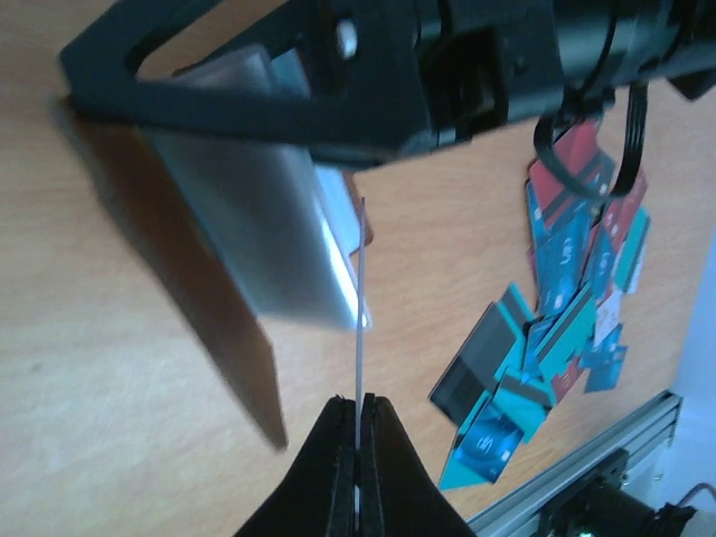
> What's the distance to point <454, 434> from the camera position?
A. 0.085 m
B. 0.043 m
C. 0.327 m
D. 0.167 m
C
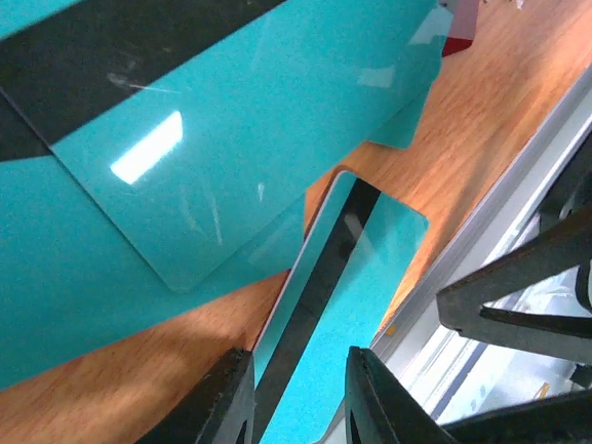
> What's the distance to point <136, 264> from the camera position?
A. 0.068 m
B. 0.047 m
A
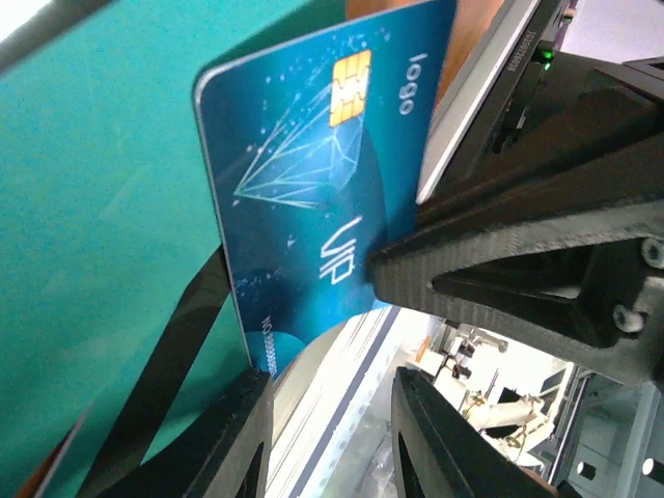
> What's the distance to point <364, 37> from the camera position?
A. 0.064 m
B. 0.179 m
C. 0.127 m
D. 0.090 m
A
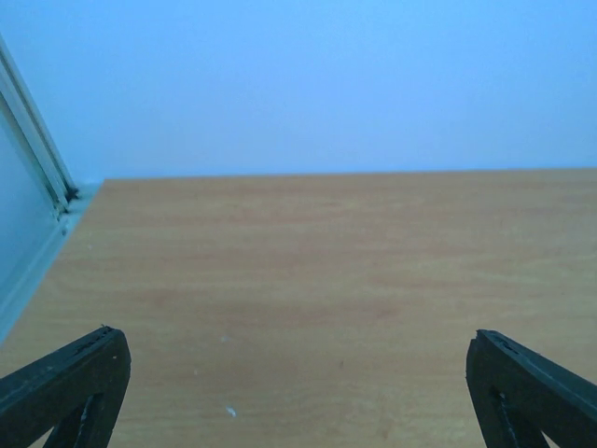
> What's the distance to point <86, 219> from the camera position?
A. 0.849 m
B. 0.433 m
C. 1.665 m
B
